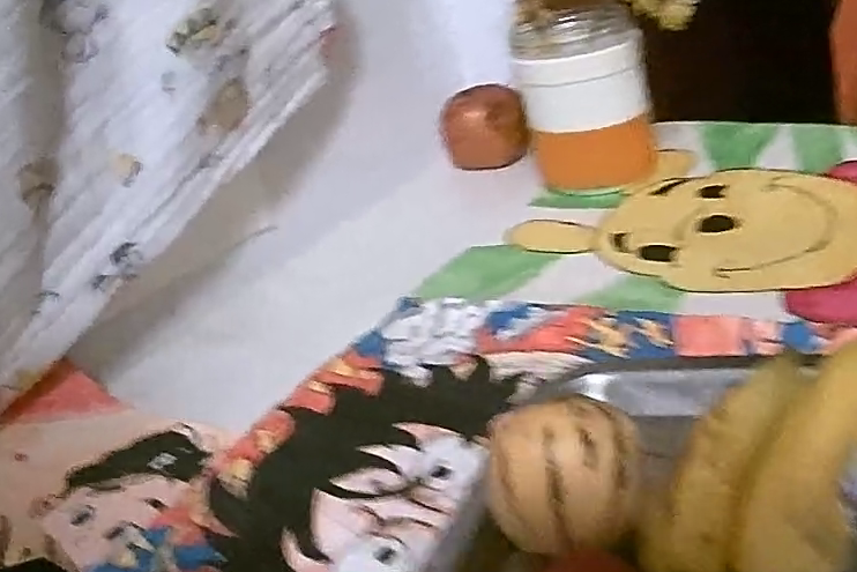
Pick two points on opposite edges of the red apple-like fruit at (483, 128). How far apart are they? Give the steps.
Actual span ≈ 6.2 cm
Opposite edges: (473, 86), (494, 171)
Span in pixels = √((494 − 473)² + (171 − 86)²) = 88 px
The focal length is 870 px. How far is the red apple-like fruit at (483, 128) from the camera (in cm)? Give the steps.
Distance = focal length × actual span ÷ span in pixels = 870 × 6.2 ÷ 88 = 61.3 cm
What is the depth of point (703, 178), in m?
0.50
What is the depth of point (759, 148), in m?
0.50
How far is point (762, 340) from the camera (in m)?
0.33
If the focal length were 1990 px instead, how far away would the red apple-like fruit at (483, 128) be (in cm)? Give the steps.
Distance = focal length × actual span ÷ span in pixels = 1990 × 6.2 ÷ 88 = 140.2 cm
